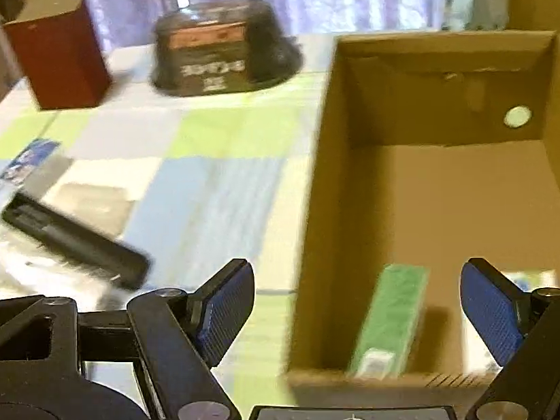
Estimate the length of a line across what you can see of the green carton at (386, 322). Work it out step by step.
True span ≈ 3.3 cm
Endpoints: (365, 316), (416, 331)
Span in the image = sqrt((416 - 365)^2 + (331 - 316)^2) = 53 px
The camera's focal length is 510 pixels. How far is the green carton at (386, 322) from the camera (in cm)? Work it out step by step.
Depth = focal length * true span / span in the image = 510 * 3.3 / 53 = 31.8 cm
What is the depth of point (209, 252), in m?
0.432
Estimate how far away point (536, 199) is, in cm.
45.3
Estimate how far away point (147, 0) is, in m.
1.568
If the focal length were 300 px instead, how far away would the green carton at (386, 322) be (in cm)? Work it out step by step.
Depth = focal length * true span / span in the image = 300 * 3.3 / 53 = 18.7 cm
